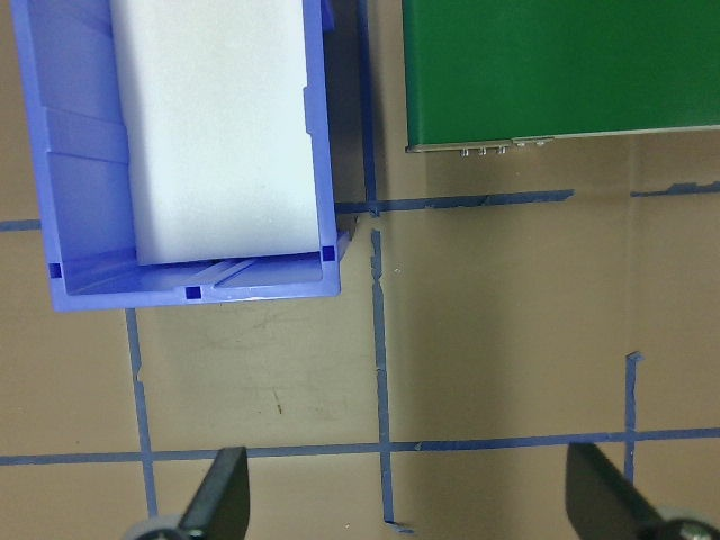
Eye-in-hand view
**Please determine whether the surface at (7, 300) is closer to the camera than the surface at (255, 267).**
No

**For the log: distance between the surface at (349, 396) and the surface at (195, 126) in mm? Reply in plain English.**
Estimated: 287mm.

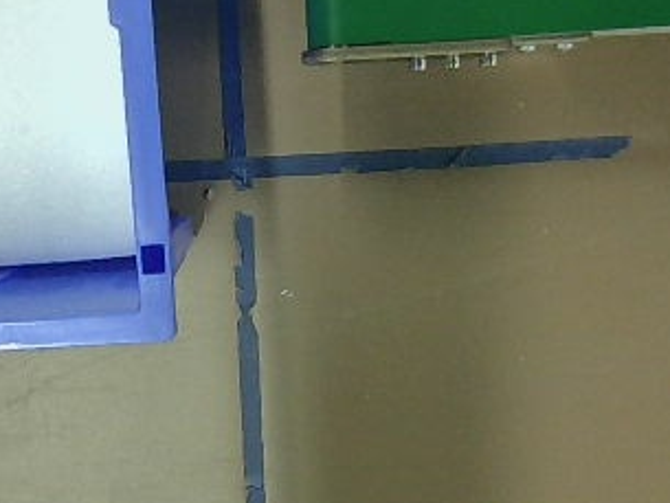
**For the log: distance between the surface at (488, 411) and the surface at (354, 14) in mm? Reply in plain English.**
Estimated: 208mm.

